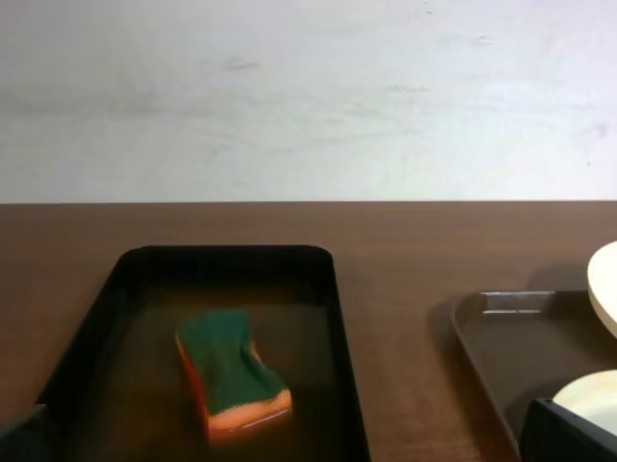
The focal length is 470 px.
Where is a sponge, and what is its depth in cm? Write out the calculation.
Location: (242, 397)
Edge pixels: (190, 384), (259, 358)
Apparent size = sqrt((259 - 190)^2 + (384 - 358)^2) = 74 px
Real size ≈ 4.9 cm
Distance = focal length * real size / apparent size = 470 * 4.9 / 74 = 31.1 cm
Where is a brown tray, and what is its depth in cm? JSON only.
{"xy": [539, 341], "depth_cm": 38.1}
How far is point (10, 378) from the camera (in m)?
0.34
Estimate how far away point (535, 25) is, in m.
0.53
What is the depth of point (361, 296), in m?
0.44
